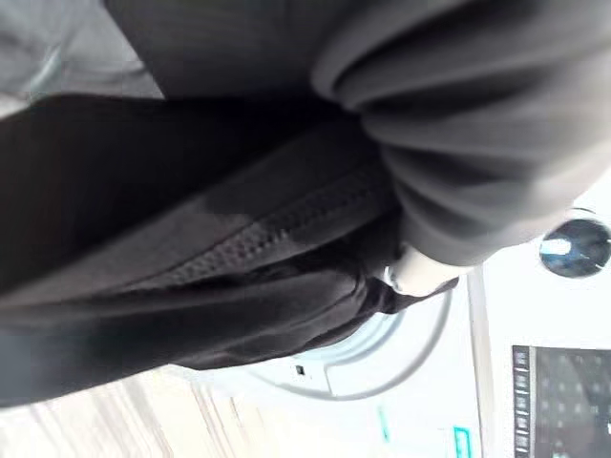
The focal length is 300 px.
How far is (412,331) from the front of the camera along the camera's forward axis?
0.982 feet

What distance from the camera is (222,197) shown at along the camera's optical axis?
0.243 feet

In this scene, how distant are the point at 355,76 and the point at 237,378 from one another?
1.441 feet

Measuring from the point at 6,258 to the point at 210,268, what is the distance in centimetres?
4.3

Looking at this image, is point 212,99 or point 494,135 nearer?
point 494,135

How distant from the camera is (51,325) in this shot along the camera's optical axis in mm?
72

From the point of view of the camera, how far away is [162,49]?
66mm

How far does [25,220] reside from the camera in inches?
2.59

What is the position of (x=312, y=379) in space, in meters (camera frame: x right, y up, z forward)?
(0.000, -0.168, 0.374)

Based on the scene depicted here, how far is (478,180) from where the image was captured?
0.06 metres

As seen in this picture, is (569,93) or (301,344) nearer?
(569,93)

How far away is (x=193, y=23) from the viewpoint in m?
0.06

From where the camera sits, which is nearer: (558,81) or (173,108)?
(558,81)

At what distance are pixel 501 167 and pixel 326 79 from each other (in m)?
0.04

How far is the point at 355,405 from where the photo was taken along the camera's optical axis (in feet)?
1.22

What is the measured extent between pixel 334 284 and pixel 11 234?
81 mm

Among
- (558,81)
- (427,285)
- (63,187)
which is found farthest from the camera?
(427,285)

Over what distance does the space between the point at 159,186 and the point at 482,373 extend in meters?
0.33

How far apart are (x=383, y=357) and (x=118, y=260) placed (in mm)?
308

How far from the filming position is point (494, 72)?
0.160ft

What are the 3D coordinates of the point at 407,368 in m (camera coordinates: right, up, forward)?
(0.102, -0.132, 0.320)

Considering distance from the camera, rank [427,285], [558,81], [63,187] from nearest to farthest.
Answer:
[558,81]
[63,187]
[427,285]

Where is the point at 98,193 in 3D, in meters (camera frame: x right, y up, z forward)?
(-0.049, 0.012, 0.068)
